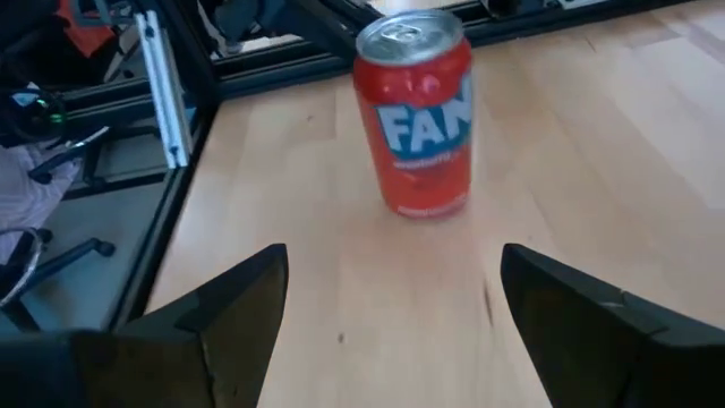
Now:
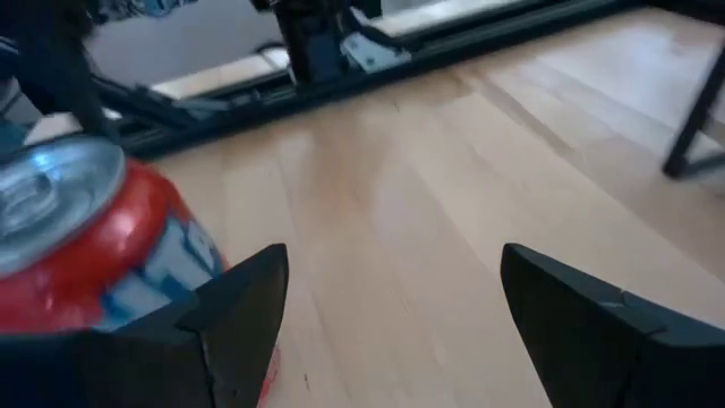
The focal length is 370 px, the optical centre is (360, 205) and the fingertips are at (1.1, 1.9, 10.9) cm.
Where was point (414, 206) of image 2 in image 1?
[614, 131]
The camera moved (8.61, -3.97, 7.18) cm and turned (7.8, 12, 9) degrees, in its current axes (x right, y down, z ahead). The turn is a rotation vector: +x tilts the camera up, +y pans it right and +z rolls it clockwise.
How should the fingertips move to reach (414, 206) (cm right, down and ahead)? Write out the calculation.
Match in image 1: (614, 131)
Lens distortion: small
Without the rotation = (614, 131) rotated by (-7.8, -12, -9) degrees = (501, 159)
Disparity in x = 501 - 414 = 87 px
Pixels from centre = 501 - 360 = 141 px
Depth = (focal length * move right - pixels from centre * move ahead) / disparity = (370 * 8.61 - 141 * 7.18) / 87 = (3185.7 - 1012.38) / 87 = 2173.32 / 87 = 25.0 cm
Right of the camera = (x - centre x) * depth / focal length = (414 - 360) * 25.0 / 370 = 3.6 cm
Down from the camera = (y - centre y) * depth / focal length = (206 - 205) * 25.0 / 370 = 0.1 cm
Offset = (right, down, depth) - fingertips = (3.6, 0.1, 25.0) - (1.1, 1.9, 10.9) = (2.5, -1.8, 14.1) cm
If I closed now, would that point be between the fingertips? no
